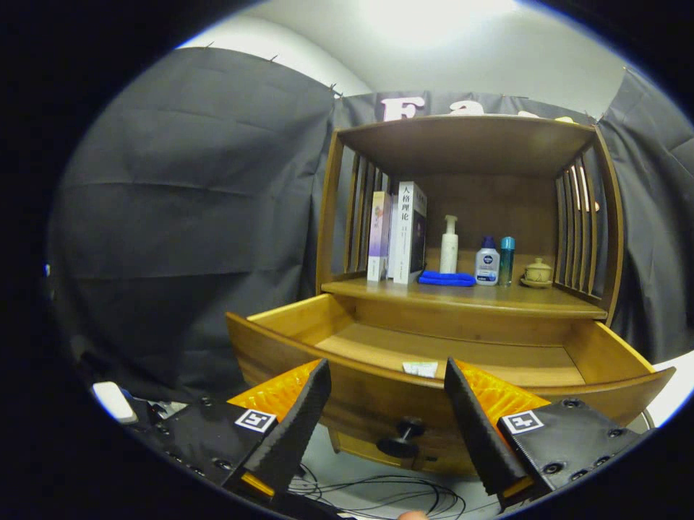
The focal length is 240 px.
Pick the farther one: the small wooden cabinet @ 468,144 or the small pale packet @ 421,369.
small wooden cabinet

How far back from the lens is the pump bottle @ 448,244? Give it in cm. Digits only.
55.5

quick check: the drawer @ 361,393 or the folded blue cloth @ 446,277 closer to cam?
drawer

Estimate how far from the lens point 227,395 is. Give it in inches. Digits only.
30.3

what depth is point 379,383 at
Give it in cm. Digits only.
16.3

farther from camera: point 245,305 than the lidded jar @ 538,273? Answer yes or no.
Yes

